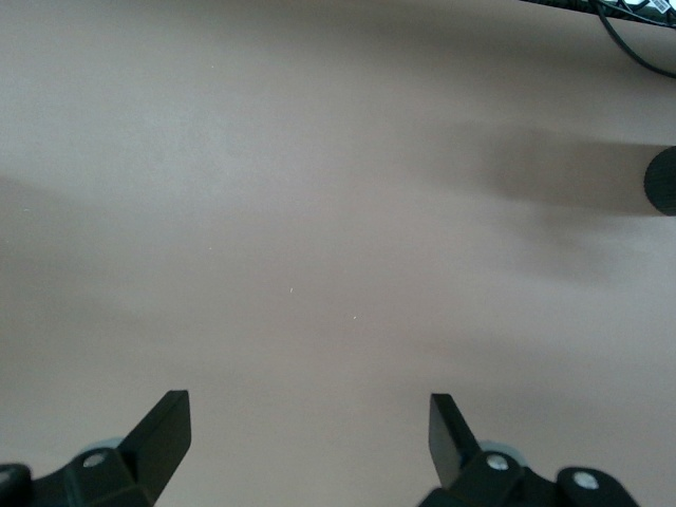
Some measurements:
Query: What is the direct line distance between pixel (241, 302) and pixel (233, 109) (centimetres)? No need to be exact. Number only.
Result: 27
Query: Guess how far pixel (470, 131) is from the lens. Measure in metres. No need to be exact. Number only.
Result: 0.56
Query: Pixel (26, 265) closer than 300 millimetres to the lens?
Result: Nope.
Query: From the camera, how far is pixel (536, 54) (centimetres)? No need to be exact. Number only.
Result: 55
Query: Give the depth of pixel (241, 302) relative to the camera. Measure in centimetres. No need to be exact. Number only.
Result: 59
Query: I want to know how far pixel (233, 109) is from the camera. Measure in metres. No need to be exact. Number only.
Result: 0.57
